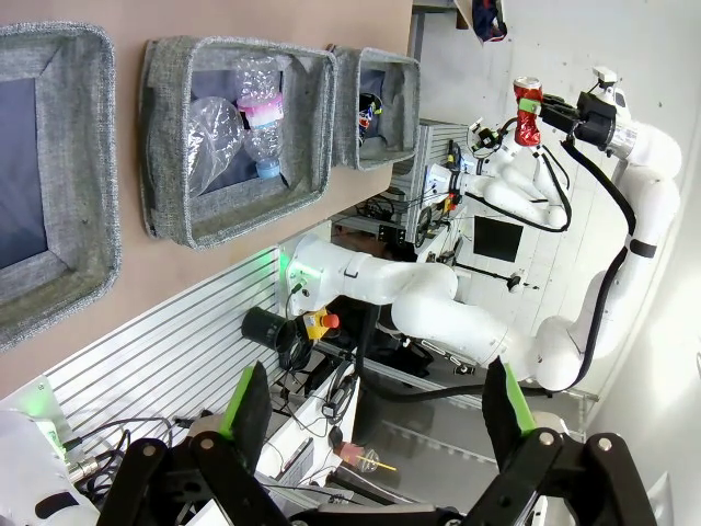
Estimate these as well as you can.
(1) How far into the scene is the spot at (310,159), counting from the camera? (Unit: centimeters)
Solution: 59.5cm
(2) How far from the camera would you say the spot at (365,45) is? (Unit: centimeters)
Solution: 72.5cm
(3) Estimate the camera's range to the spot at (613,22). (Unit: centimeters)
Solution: 237.0cm
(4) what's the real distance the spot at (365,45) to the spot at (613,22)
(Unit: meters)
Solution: 3.175m
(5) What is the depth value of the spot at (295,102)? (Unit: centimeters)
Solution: 55.8cm
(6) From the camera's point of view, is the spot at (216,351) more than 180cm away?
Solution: no
